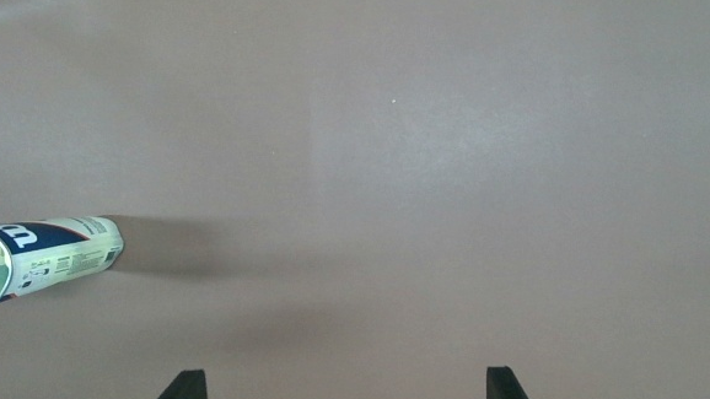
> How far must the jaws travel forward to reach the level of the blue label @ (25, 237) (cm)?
29.7 centimetres.
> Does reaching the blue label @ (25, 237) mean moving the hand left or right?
Left.
